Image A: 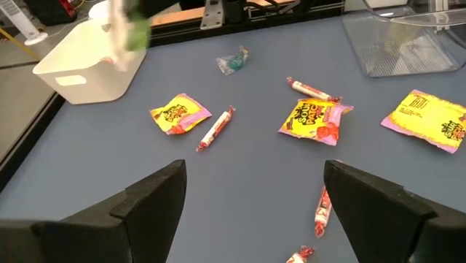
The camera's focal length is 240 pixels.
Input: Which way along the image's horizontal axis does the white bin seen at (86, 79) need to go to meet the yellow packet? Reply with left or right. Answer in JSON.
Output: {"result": "right"}
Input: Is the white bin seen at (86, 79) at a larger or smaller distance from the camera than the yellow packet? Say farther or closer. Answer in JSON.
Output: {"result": "farther"}
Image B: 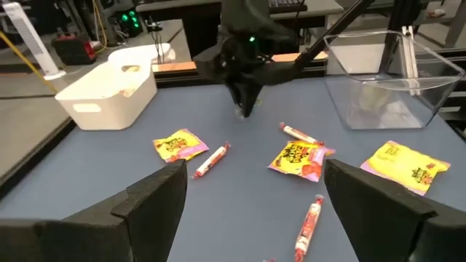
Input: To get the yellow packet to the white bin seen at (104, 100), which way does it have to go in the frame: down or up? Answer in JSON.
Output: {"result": "up"}
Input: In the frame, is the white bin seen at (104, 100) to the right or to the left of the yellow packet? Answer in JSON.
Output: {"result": "left"}
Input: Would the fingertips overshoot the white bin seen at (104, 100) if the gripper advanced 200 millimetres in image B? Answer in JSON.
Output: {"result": false}
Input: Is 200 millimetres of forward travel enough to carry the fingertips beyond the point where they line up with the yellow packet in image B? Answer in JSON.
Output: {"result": false}
